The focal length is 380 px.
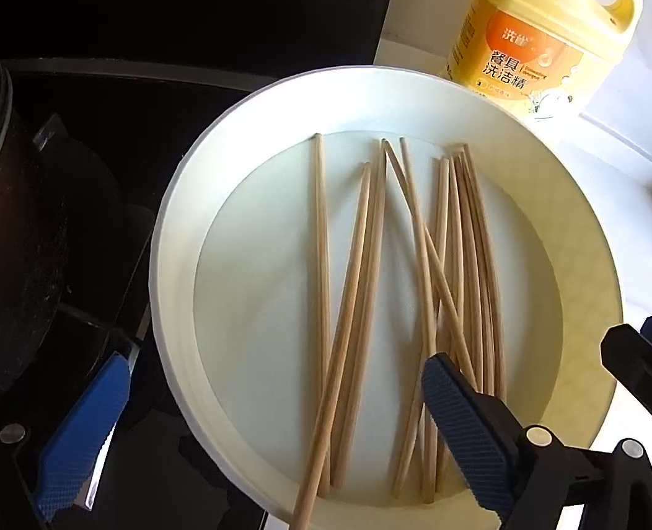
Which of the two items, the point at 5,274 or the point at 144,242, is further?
the point at 144,242

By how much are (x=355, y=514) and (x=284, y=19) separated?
339 mm

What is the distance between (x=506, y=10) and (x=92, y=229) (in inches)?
12.90

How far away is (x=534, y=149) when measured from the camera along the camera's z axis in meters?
0.246

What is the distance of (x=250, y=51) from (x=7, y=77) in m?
0.227

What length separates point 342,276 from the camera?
233 mm

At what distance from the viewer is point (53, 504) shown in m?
0.053

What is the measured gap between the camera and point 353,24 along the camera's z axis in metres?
0.255

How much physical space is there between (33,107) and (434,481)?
479 mm

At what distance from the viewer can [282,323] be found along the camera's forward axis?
0.704 ft

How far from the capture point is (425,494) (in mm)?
185

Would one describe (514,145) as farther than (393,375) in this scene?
Yes

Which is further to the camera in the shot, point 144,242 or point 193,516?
point 144,242

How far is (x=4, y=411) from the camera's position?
139 millimetres

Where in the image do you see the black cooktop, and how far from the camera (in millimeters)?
[153, 487], 183 millimeters

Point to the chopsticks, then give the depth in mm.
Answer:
(370, 307), 227 mm

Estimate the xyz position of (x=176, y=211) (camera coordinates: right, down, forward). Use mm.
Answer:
(-75, -27, 179)

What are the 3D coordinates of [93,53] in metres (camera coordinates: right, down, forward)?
(-0.237, -0.224, 0.298)

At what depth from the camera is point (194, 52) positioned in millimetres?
296
